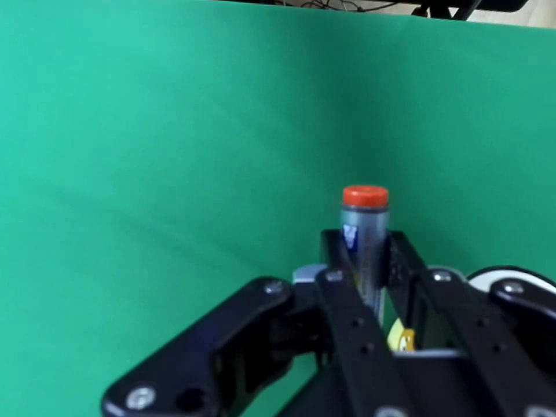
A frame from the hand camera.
Please report the distance between the lens and the marker at column 367, row 248. I need it in centimeters. -> Along the camera's viewing axis, the marker at column 367, row 248 is 16.2 centimeters out.
What's the 3D distance the marker at column 367, row 248 to the point at column 316, row 189? I need it in centimeters. -> Measured in 3D, the distance from the marker at column 367, row 248 to the point at column 316, row 189 is 16.3 centimeters.
I'm trying to figure out if the point at column 515, row 294 or the point at column 233, row 59 is closer to the camera. Which? -> Out of the point at column 515, row 294 and the point at column 233, row 59, closest to the camera is the point at column 515, row 294.
Of the point at column 164, row 29 and the point at column 7, row 125, which is a longer way from the camera? -> Of the point at column 164, row 29 and the point at column 7, row 125, the more distant from the viewpoint is the point at column 164, row 29.
Find the distance between the point at column 116, row 72 and the camera. I need it in centimeters. -> From where the picture was taken, the point at column 116, row 72 is about 33.4 centimeters away.
